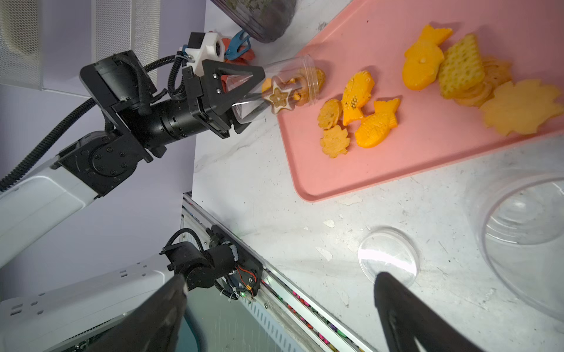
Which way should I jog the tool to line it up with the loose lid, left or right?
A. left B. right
B

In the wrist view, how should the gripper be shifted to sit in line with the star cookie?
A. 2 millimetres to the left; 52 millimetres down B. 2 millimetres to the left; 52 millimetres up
B

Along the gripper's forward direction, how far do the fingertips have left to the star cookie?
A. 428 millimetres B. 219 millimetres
B

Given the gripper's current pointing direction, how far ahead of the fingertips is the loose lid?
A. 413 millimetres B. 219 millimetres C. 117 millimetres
C

